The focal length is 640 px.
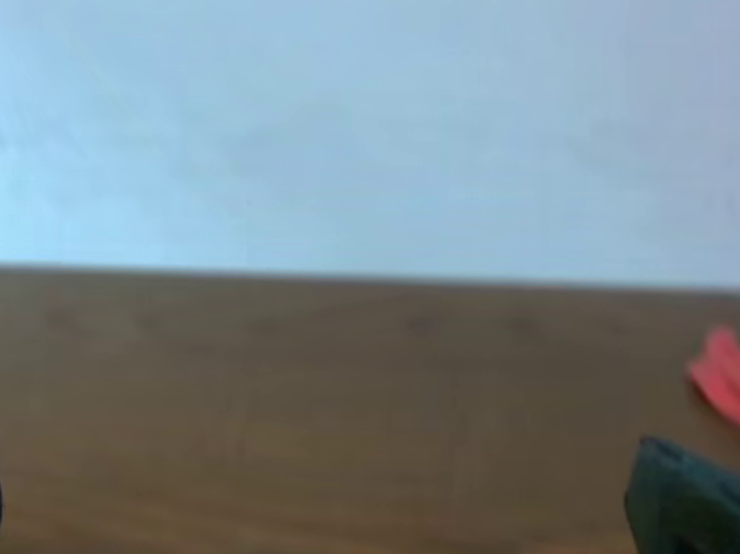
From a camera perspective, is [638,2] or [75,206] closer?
[638,2]

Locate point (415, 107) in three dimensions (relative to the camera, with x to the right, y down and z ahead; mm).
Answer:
(38, -148, 560)

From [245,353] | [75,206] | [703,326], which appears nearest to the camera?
[245,353]

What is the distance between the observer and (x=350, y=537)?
355mm

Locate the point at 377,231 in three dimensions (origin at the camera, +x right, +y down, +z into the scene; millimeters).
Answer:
(6, -44, 611)

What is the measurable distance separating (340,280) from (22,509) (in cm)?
35.3

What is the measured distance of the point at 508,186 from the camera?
1.919 ft

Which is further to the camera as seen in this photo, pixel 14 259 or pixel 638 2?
pixel 14 259

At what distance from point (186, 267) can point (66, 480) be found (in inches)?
11.52

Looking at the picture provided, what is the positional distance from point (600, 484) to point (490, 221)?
269mm

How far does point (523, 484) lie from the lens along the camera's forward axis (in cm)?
39.6

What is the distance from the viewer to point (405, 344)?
0.537 meters

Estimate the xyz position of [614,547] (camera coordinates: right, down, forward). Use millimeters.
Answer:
(129, 143, 356)

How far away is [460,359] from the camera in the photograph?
0.517 m

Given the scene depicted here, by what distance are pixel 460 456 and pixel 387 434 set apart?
5.0 cm

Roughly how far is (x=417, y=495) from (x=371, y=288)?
0.883ft

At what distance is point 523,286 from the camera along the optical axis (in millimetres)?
631

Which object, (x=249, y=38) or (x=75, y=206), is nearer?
(x=249, y=38)

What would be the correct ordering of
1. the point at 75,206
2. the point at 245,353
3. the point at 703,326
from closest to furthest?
the point at 245,353
the point at 703,326
the point at 75,206

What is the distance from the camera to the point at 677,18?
0.520m

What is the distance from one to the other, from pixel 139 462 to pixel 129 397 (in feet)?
0.238

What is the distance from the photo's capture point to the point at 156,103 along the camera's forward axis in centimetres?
57.3

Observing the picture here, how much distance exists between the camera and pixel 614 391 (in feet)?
1.587
